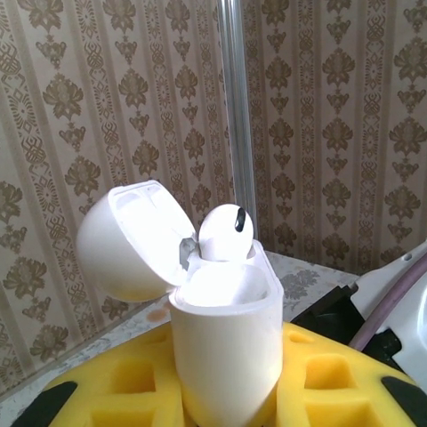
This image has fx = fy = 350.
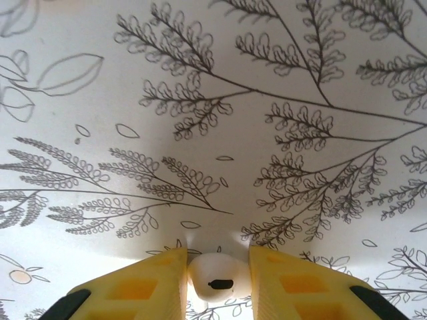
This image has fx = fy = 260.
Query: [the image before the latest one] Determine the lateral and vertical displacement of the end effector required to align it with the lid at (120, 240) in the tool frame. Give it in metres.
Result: Lining up the fingers on the lid at (120, 240) means moving them 0.018 m left and 0.044 m up.
